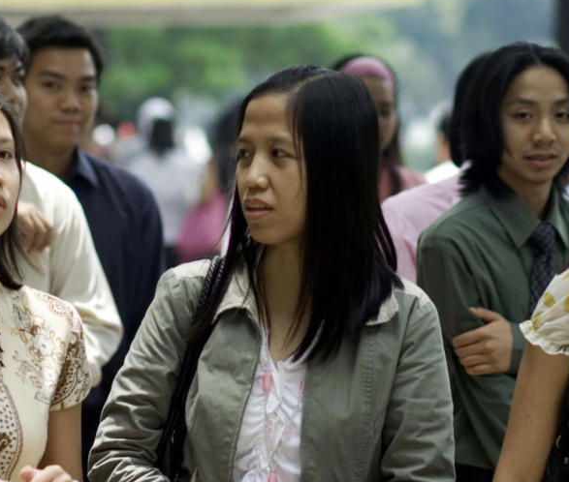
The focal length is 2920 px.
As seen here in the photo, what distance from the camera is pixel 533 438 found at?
611 centimetres

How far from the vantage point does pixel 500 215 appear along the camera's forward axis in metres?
8.48

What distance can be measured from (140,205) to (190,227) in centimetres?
1071

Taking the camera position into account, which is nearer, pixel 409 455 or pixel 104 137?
pixel 409 455

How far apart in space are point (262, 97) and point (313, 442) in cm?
80

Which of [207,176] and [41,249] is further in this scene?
[207,176]

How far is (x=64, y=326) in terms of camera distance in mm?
6507

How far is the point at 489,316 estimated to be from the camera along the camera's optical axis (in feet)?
26.6

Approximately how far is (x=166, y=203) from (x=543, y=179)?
45.6 ft

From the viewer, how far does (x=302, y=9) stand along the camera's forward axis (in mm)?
36776

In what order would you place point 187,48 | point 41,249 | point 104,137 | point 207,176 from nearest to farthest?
point 41,249 → point 207,176 → point 104,137 → point 187,48

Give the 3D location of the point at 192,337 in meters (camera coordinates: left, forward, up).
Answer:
(0.19, 6.07, -0.20)

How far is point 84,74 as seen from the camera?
34.9ft

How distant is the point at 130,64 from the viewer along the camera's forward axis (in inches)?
2821

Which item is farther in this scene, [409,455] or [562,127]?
[562,127]

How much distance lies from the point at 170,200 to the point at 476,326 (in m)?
14.5

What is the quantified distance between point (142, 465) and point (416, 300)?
69cm

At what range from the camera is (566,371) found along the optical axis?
608cm

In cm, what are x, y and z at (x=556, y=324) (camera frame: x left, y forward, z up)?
(-57, 615, -18)

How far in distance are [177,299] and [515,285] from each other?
7.61 feet

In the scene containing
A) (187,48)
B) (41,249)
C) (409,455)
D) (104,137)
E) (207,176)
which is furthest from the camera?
(187,48)

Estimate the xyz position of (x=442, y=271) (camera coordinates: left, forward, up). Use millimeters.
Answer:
(-448, 8274, -87)

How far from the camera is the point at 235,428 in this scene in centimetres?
583
